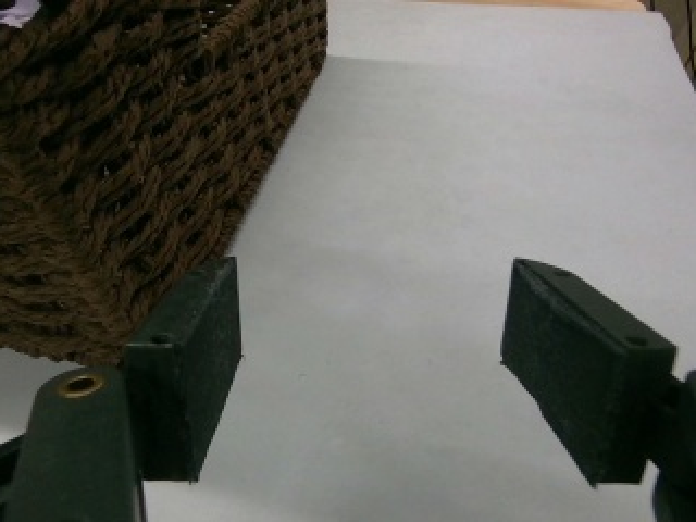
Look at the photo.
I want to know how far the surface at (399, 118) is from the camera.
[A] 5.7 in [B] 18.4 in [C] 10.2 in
[C] 10.2 in
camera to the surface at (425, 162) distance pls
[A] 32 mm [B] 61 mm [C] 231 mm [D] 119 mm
[C] 231 mm
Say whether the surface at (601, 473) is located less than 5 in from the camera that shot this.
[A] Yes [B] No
[A] Yes
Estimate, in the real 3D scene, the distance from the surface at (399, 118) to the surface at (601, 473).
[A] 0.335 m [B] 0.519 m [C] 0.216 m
[C] 0.216 m
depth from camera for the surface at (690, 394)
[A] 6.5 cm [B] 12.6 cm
[A] 6.5 cm
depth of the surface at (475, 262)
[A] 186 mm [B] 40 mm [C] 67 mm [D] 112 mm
[A] 186 mm
